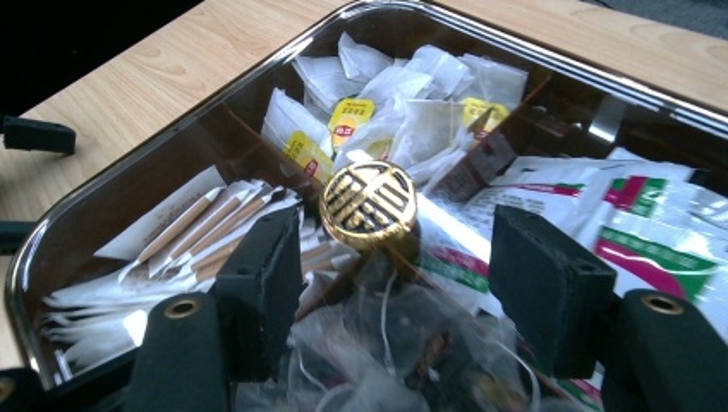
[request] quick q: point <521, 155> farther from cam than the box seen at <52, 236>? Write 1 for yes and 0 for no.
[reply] 1
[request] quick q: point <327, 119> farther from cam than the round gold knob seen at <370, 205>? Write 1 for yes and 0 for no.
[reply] 1
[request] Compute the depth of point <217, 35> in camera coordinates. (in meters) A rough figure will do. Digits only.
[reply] 0.35
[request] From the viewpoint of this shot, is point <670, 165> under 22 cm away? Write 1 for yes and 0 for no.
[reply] 1
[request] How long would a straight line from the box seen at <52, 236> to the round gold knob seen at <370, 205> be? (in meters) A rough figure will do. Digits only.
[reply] 0.15
